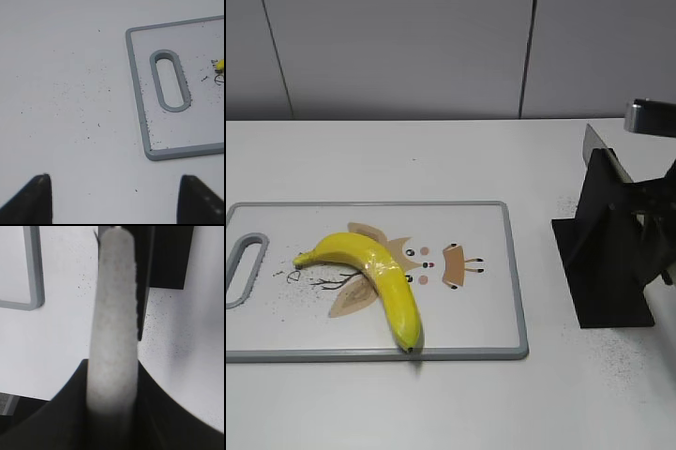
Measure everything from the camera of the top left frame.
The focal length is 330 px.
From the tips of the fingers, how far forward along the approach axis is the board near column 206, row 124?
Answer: Roughly 26 centimeters ahead of the tips.
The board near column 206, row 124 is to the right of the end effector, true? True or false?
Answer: true
